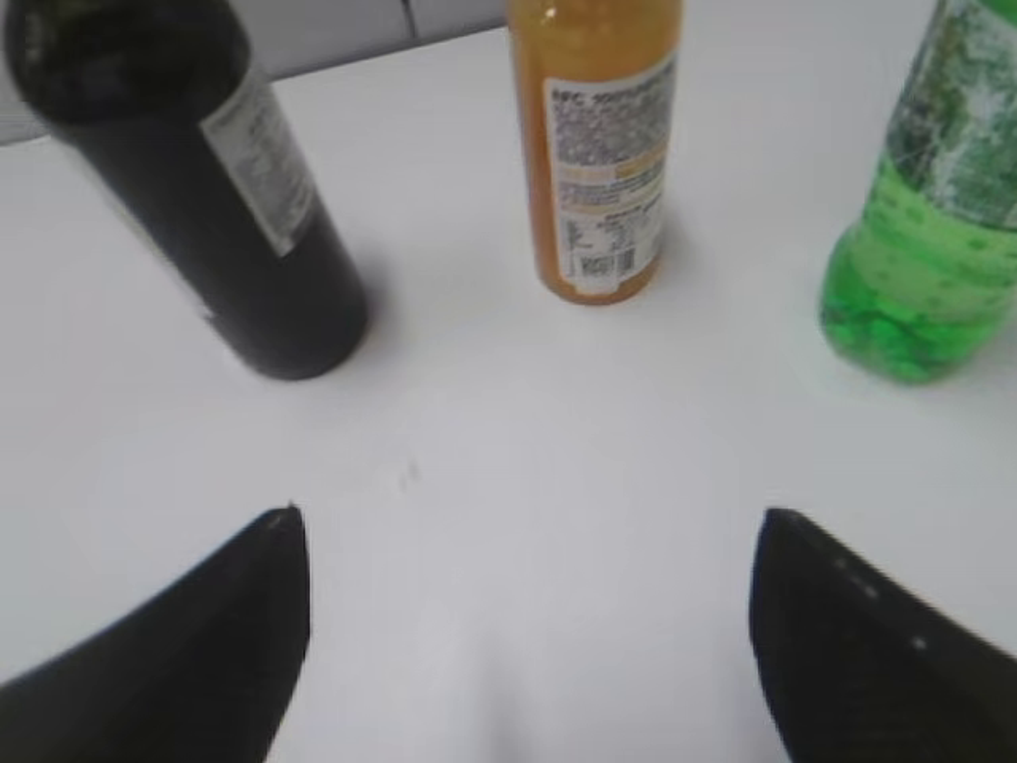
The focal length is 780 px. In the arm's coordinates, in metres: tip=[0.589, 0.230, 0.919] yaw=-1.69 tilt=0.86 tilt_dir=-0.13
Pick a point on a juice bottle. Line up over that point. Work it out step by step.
Juice bottle: at (603, 143)
Going straight down, the gripper lands at: (510, 687)
Gap right in the image ≈ 0.023 m
Gap up in the image ≈ 0.136 m
Image right, in the arm's axes = (cos(yaw), sin(yaw)) = (cos(-1.69), sin(-1.69)) = (-0.119, -0.993)
Image up, in the arm's axes = (-sin(yaw), cos(yaw)) = (0.993, -0.119)
Move = gap right × image right + gap up × image up = 0.023 × (-0.119, -0.993) + 0.136 × (0.993, -0.119) = (0.132, -0.039) m
New position = tip + move = (0.589, 0.230) + (0.132, -0.039) = (0.721, 0.191) m
Distance to move = √(0.132² + (-0.039)²) = 0.138 m
Lined up to begin with (within 0.02 m)? 0.138 ≥ 0.02, so no
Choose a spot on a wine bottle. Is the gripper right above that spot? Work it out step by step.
Wine bottle: at (193, 191)
Going straight down, the gripper lands at: (510, 687)
Gap right in the image ≈ -0.086 m
Gap up in the image ≈ 0.106 m
Image right, in the arm's axes = (cos(yaw), sin(yaw)) = (cos(-1.69), sin(-1.69)) = (-0.119, -0.993)
Image up, in the arm's axes = (-sin(yaw), cos(yaw)) = (0.993, -0.119)
Move = gap right × image right + gap up × image up = -0.086 × (-0.119, -0.993) + 0.106 × (0.993, -0.119) = (0.115, 0.073) m
New position = tip + move = (0.589, 0.230) + (0.115, 0.073) = (0.704, 0.303) m
Distance to move = √(0.115² + 0.073²) = 0.136 m
Lined up (within 0.02 m)? 0.136 ≥ 0.02, so no
